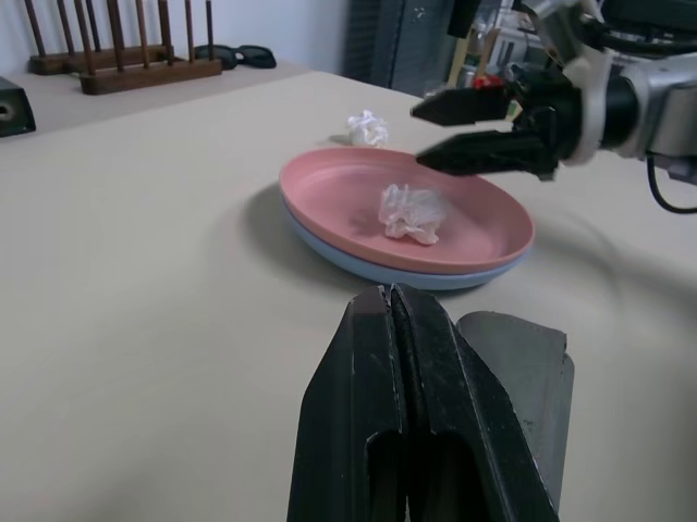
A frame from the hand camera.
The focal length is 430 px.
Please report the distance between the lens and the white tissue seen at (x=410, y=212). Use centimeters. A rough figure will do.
Close to 31 centimeters.
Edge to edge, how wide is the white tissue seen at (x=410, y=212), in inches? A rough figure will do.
The white tissue seen at (x=410, y=212): about 2 inches.
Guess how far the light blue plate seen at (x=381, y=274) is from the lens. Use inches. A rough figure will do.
That's 10 inches.
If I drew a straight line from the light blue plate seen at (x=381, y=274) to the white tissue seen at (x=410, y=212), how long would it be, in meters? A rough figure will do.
About 0.07 meters.
